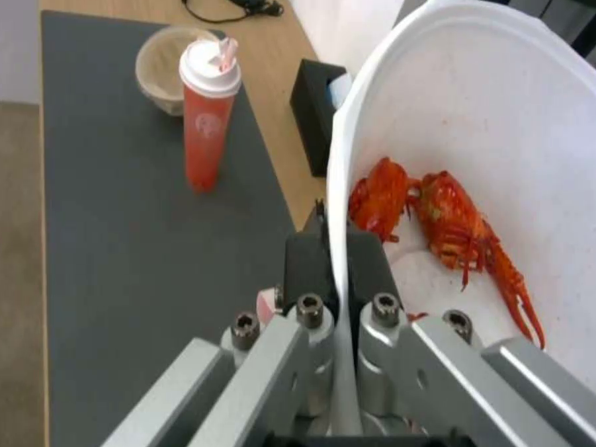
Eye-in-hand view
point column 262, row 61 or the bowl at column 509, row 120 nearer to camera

the bowl at column 509, row 120

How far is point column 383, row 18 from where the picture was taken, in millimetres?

764mm

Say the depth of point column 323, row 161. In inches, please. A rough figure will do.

28in

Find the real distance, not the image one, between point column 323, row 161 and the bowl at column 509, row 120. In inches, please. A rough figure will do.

21in

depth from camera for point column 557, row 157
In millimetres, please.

188mm

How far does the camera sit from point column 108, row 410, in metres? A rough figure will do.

0.40m

